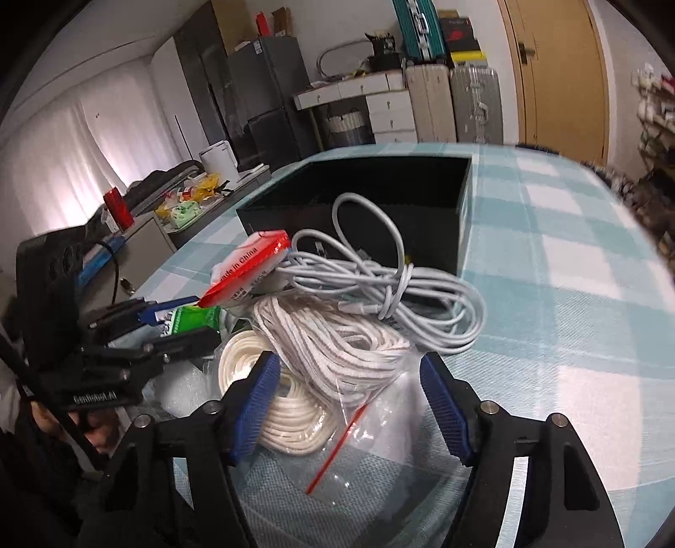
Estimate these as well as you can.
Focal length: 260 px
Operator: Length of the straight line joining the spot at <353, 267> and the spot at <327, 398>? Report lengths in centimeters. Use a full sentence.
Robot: As the crow flies, the spot at <353, 267> to the spot at <327, 398> is 7.1 cm.
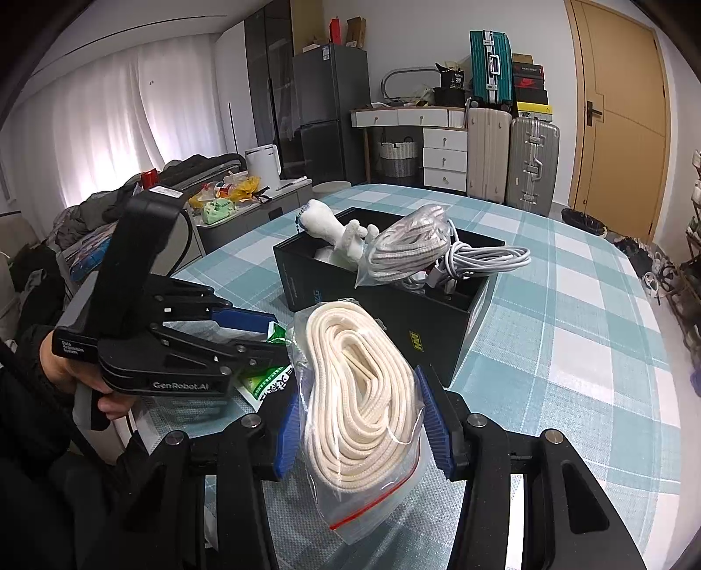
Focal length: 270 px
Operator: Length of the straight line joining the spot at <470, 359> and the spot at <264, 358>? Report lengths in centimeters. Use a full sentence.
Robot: As the crow flies, the spot at <470, 359> to the spot at <264, 358> is 16.4 cm.
